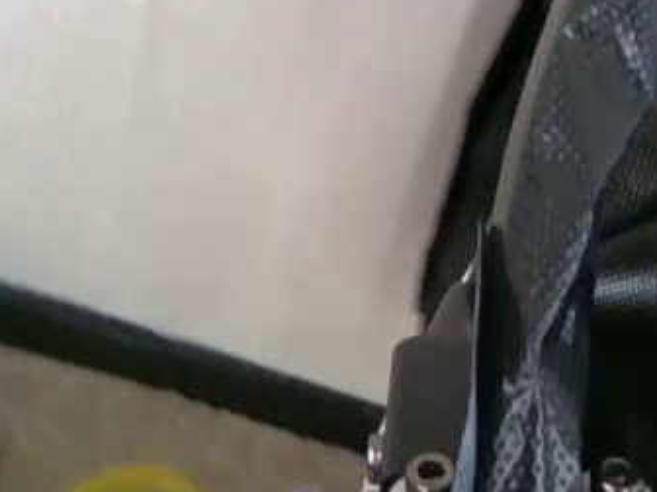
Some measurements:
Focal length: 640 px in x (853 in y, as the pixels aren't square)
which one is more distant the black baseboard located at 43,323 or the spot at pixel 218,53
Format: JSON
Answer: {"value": "black baseboard located at 43,323"}
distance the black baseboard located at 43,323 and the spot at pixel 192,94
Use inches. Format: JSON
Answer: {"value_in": 7.7}
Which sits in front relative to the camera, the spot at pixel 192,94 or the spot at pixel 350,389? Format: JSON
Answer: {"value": "spot at pixel 192,94"}
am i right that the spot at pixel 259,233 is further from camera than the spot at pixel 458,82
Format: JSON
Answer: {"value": true}
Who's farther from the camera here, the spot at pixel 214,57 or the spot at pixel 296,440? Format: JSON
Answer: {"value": "spot at pixel 296,440"}
